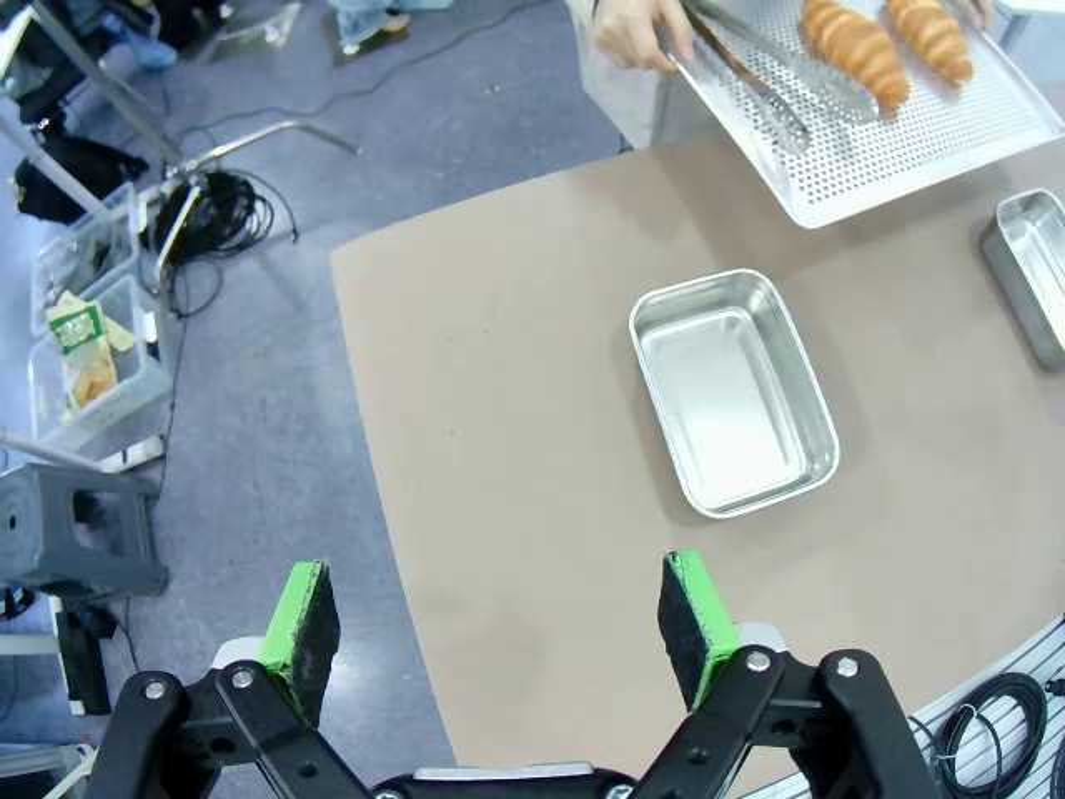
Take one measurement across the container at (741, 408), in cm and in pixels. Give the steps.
Real span ≈ 19.2 cm
Opposite edges: (696, 280), (773, 502)
Span in pixels = √((773 − 696)² + (502 − 280)²) = 235 px
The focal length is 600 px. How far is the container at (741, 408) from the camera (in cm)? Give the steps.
Depth = focal length × real span / span in pixels = 600 × 19.2 / 235 = 49.0 cm
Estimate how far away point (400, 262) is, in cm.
56.0
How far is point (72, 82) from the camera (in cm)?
146.8
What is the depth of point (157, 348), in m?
1.545
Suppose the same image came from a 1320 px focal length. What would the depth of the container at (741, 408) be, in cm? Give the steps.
Depth = focal length × real span / span in pixels = 1320 × 19.2 / 235 = 107.8 cm
